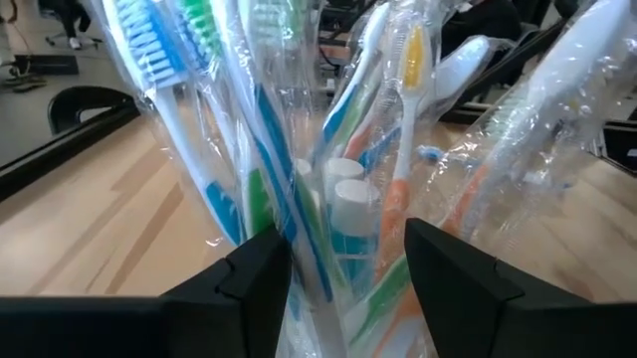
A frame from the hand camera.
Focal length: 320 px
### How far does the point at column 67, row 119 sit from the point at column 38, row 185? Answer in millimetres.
147 millimetres

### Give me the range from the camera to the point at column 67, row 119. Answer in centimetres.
40.4 centimetres

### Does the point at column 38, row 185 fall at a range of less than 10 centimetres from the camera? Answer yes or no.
No

